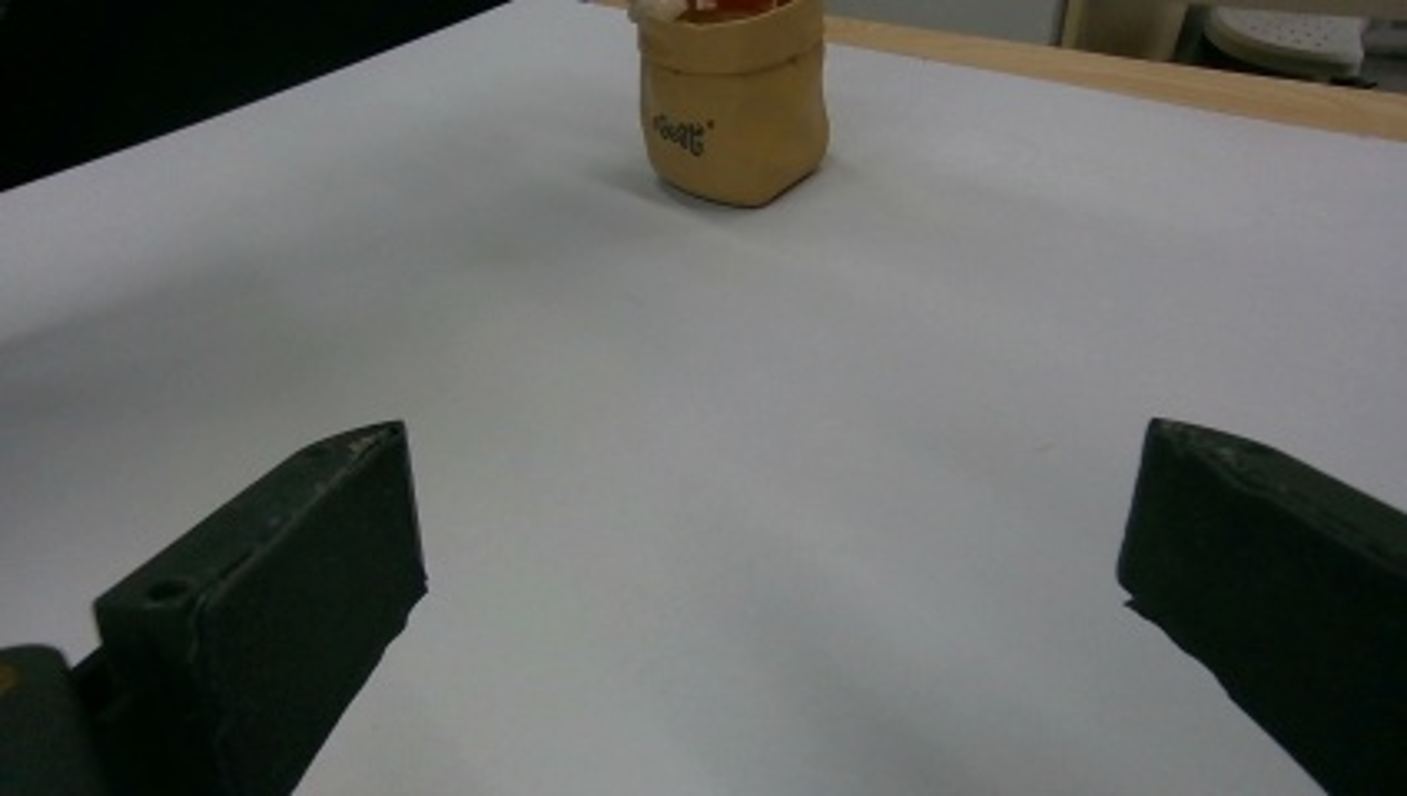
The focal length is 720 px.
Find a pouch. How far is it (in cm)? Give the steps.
Location: (738, 107)
Edges: (642, 104), (824, 104)
Apparent size = 824 - 642 = 182 px
Real size ≈ 7.7 cm
Depth = focal length × real size / apparent size = 720 × 7.7 / 182 = 30.5 cm
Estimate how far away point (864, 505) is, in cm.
19.1
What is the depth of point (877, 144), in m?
0.340
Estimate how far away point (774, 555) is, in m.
0.184
